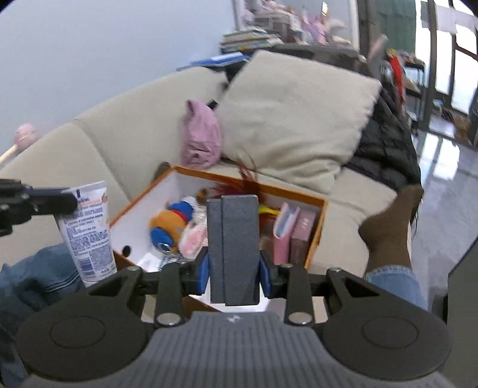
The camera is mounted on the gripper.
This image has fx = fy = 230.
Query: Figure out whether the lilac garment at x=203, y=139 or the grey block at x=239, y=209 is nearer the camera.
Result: grey block
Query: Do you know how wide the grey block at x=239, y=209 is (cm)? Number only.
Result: 2
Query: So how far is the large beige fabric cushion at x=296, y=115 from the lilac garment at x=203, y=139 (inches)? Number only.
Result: 10
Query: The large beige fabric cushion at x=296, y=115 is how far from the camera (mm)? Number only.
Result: 530
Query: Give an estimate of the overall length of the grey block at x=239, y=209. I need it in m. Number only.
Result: 0.06
